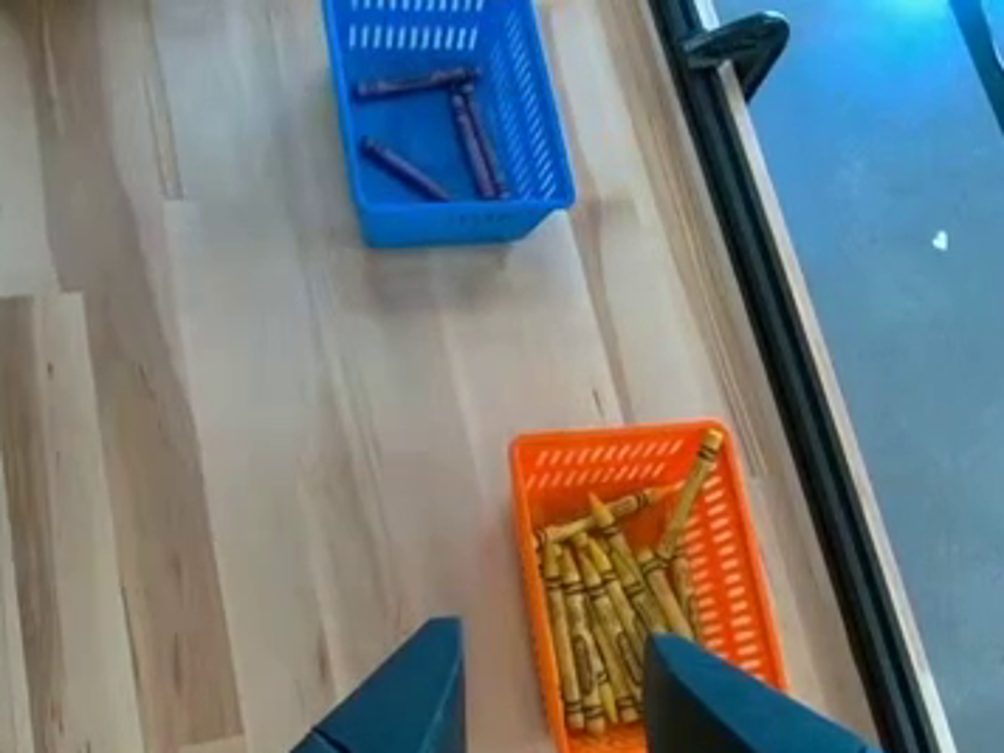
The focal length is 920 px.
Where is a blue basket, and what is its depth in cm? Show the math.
Pixel: (421, 43)
Edges: (343, 131), (553, 101)
Apparent size = √((553 - 343)² + (131 - 101)²) = 212 px
Physical size ≈ 11.9 cm
Distance = focal length × physical size / apparent size = 920 × 11.9 / 212 = 51.6 cm
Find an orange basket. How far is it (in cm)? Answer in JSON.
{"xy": [621, 461], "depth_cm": 45.0}
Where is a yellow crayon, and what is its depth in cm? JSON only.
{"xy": [714, 435], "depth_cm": 44.5}
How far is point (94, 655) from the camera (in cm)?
41.0
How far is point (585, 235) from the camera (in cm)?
53.0
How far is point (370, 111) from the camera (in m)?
0.521
